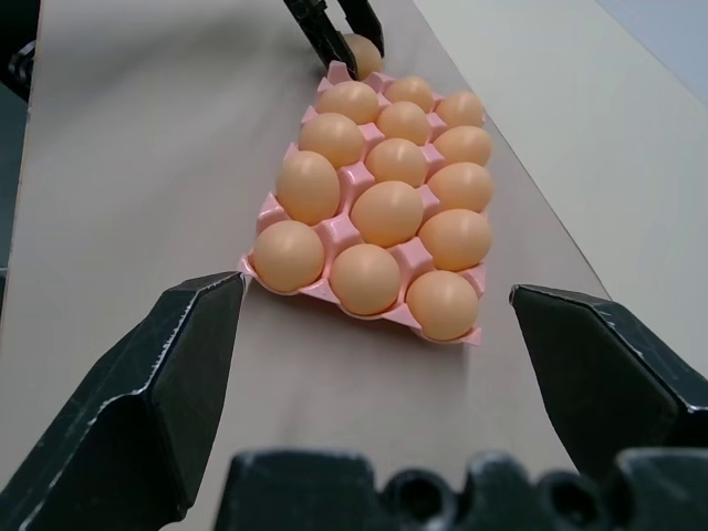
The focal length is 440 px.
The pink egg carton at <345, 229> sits 25 cm from the camera.
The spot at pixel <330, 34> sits 35 cm from the camera.
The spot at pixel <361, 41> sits 38 cm from the camera.
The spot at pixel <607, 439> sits 7 cm from the camera.
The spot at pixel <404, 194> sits 26 cm from the camera.
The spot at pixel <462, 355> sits 25 cm from the camera.
